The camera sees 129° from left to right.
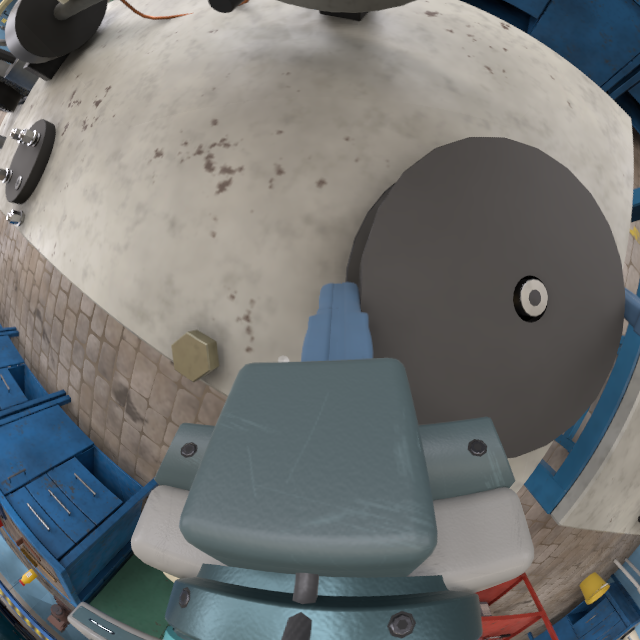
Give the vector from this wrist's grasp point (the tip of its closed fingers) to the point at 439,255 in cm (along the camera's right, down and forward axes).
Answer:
(5.2, -2.0, -2.7)

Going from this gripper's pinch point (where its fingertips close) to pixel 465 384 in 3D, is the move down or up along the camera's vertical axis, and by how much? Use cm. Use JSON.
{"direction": "down", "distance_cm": 5.1}

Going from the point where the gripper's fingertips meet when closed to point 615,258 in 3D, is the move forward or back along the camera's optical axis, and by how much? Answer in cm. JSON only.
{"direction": "back", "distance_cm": 4.5}

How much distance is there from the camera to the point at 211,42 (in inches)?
7.96

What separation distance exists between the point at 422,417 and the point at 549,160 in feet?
0.62

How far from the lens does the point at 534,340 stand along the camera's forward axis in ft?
0.45

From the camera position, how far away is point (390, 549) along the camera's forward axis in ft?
0.07

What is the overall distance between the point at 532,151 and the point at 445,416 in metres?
0.18

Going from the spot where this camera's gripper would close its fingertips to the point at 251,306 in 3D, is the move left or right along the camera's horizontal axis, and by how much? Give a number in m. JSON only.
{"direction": "left", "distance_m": 0.066}

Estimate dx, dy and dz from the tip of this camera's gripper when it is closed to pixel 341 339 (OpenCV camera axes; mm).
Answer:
(-3, 22, -54)

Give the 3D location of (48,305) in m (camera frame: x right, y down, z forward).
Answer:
(-1.808, -0.097, 1.276)

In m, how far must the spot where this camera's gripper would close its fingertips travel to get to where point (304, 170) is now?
0.11

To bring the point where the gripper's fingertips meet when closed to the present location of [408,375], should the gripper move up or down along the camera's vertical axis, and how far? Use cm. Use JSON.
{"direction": "down", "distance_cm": 4.4}

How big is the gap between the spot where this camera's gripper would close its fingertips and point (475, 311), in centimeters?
7.9

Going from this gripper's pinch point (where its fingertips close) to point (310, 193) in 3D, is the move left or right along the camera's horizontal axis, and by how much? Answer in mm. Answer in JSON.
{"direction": "left", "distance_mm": 19}

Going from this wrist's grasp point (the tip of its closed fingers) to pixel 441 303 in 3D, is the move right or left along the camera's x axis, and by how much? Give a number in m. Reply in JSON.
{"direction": "right", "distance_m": 0.053}

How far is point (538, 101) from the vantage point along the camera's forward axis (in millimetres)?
168

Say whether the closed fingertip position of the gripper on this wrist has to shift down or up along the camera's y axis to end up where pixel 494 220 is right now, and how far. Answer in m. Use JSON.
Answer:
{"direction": "up", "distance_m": 0.043}

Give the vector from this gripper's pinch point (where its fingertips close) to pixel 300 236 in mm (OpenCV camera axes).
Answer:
(-27, -49, 43)

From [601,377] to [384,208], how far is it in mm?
197
